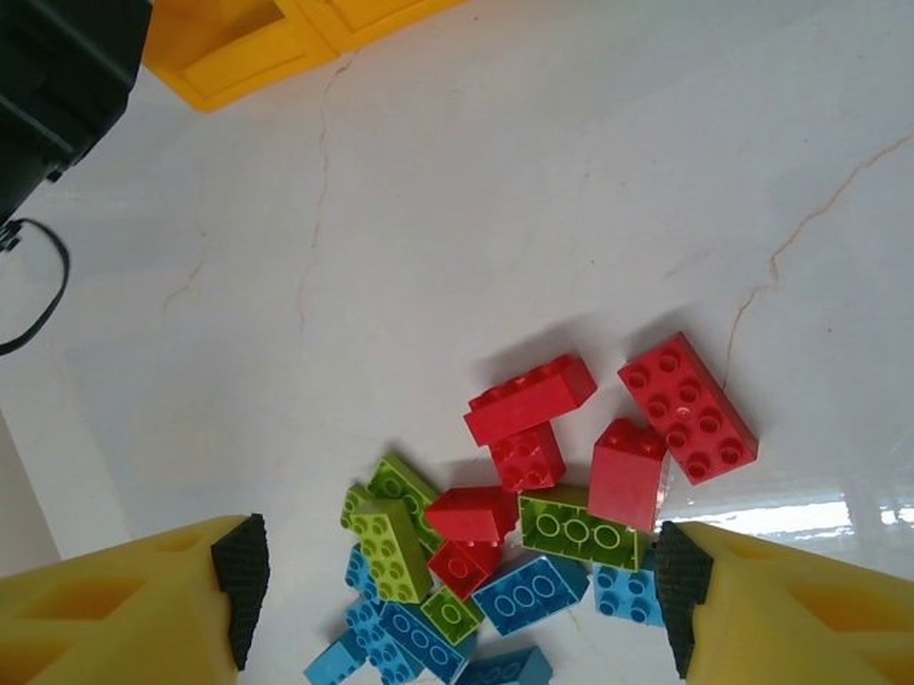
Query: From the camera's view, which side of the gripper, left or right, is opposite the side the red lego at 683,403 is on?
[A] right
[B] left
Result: [B] left
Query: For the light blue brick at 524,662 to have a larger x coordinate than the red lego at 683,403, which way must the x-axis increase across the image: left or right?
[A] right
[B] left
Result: [B] left
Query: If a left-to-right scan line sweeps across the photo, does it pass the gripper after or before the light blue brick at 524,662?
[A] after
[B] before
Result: [B] before
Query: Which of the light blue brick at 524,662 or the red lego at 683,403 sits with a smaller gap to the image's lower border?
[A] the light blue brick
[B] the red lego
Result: [A] the light blue brick
